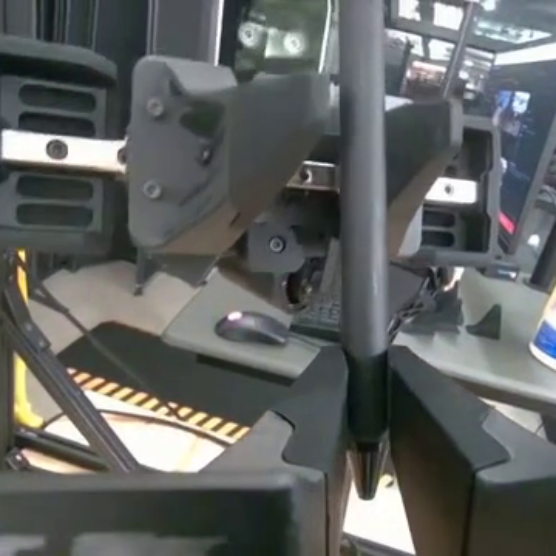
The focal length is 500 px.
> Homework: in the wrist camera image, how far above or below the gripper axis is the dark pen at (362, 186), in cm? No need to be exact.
4 centimeters up
